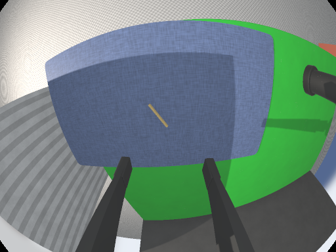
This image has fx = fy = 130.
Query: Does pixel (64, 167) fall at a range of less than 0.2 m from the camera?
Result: No
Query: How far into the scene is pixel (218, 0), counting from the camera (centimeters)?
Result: Roughly 58 cm.
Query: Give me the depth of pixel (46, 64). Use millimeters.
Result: Roughly 173 mm.
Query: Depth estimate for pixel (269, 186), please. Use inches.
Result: 15 in, roughly.
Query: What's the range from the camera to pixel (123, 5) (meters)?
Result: About 0.61 m from the camera.
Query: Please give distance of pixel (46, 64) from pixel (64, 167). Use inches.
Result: It's about 18 in.
